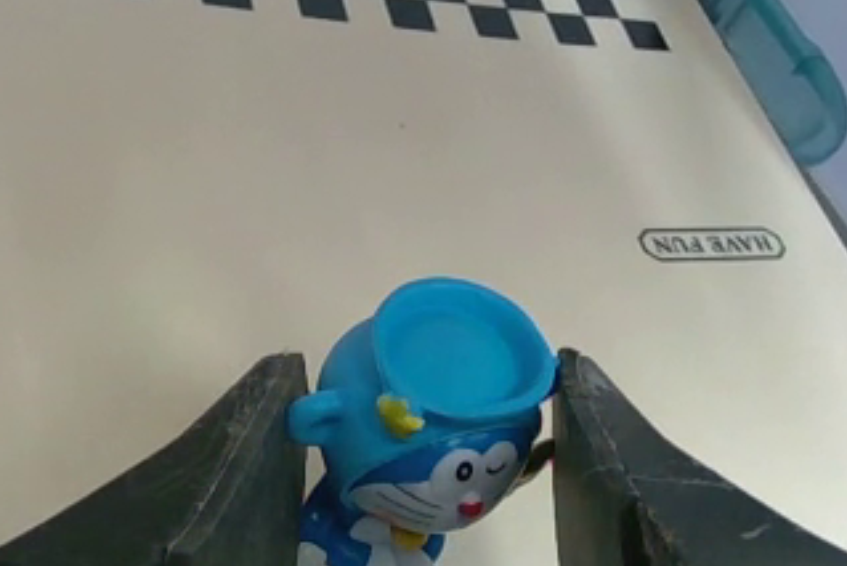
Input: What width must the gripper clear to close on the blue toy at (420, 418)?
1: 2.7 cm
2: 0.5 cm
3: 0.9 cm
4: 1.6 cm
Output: 1
